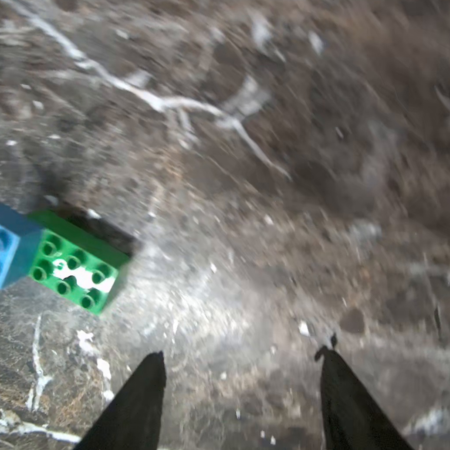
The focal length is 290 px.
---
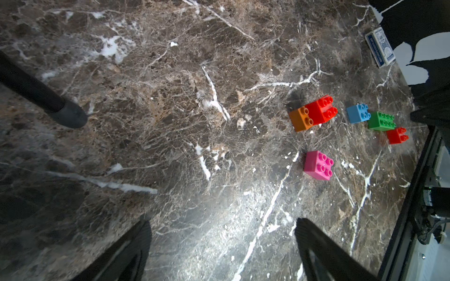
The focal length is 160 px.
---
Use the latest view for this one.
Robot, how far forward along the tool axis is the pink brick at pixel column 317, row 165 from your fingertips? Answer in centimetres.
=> Around 12.4 centimetres
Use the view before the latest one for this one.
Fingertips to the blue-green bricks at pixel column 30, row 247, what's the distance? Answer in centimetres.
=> Around 14.0 centimetres
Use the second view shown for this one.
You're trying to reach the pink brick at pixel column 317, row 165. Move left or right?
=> Right
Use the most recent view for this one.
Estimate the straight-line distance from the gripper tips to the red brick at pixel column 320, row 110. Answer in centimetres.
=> Around 20.8 centimetres
